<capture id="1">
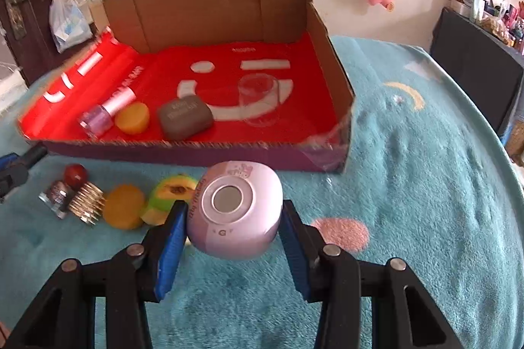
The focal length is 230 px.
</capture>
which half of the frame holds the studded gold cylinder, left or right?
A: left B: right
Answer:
A
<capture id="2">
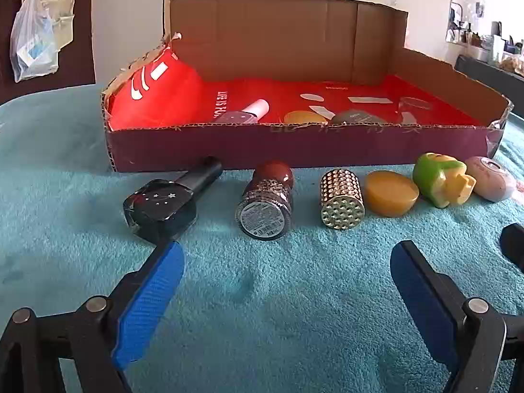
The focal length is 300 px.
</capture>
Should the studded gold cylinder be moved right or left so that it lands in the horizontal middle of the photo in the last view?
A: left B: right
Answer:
A
